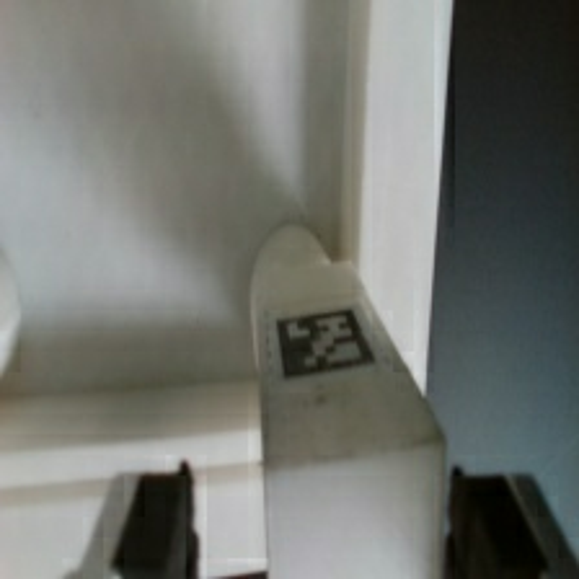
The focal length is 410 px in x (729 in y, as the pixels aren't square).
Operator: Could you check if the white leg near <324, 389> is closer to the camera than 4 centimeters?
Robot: no
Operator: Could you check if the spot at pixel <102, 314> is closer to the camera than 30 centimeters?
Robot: yes
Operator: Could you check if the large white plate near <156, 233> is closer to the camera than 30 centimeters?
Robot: yes
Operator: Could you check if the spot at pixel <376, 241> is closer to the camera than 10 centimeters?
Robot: no
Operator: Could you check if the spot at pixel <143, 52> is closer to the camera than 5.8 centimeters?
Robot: no
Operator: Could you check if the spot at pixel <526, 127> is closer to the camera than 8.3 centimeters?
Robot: no
